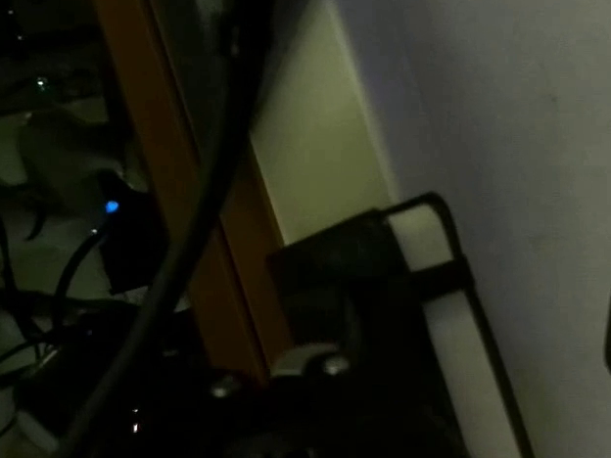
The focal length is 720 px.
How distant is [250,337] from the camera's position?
347mm

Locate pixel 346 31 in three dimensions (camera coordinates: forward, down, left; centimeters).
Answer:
(19.8, -5.4, -1.1)

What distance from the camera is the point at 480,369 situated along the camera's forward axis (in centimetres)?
16.0

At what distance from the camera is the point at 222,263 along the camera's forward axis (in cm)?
35.0

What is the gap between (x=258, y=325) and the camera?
34.3 cm

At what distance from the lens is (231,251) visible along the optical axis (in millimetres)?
346

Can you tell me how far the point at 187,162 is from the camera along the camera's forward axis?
1.171 ft

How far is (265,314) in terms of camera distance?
0.342 metres

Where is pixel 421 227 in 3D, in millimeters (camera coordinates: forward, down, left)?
(163, 0, -27)

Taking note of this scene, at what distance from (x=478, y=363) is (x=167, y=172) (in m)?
0.233

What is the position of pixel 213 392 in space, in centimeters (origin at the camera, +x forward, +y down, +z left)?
(11.5, 2.6, 1.4)

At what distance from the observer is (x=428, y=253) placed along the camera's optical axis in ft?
0.528

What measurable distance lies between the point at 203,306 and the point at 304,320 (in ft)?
0.354

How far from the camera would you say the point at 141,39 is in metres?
0.368
